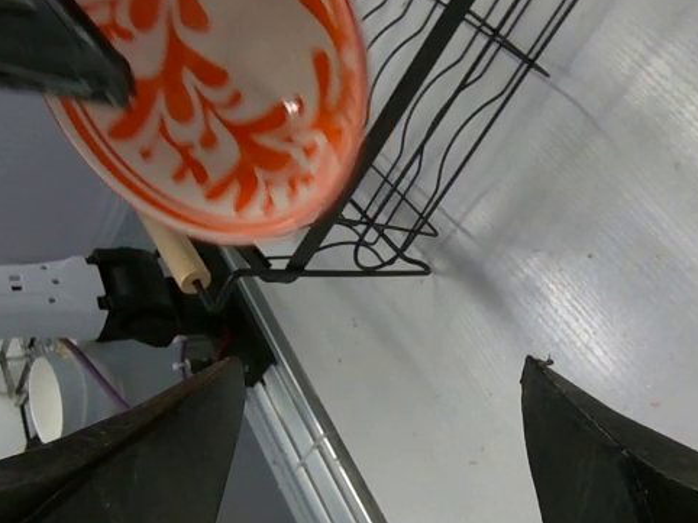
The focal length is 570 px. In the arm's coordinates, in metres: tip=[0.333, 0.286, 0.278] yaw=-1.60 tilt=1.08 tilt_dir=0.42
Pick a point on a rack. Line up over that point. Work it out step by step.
Rack: at (491, 29)
Where the gripper would land: (665, 346)
Gap right in the image ≈ -0.113 m
Gap up in the image ≈ 0.235 m
Image right, in the arm's axes = (cos(yaw), sin(yaw)) = (cos(-1.60), sin(-1.60)) = (-0.029, -1.000)
Image up, in the arm's axes = (-sin(yaw), cos(yaw)) = (1.000, -0.029)
Move = gap right × image right + gap up × image up = -0.113 × (-0.029, -1.000) + 0.235 × (1.000, -0.029) = (0.238, 0.106) m
New position = tip + move = (0.333, 0.286) + (0.238, 0.106) = (0.571, 0.392) m
Distance to move = √(0.238² + 0.106²) = 0.261 m
Lined up already (within 0.02 m)? 0.261 ≥ 0.02, so no
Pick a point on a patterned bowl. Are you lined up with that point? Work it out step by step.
Patterned bowl: at (236, 141)
Where the gripper would land: (665, 346)
Gap right in the image ≈ -0.081 m
Gap up in the image ≈ 0.082 m
Image right, in the arm's axes = (cos(yaw), sin(yaw)) = (cos(-1.60), sin(-1.60)) = (-0.029, -1.000)
Image up, in the arm's axes = (-sin(yaw), cos(yaw)) = (1.000, -0.029)
Move = gap right × image right + gap up × image up = -0.081 × (-0.029, -1.000) + 0.082 × (1.000, -0.029) = (0.084, 0.079) m
New position = tip + move = (0.333, 0.286) + (0.084, 0.079) = (0.417, 0.365) m
Distance to move = √(0.084² + 0.079²) = 0.115 m
Lined up (within 0.02 m)? 0.115 ≥ 0.02, so no
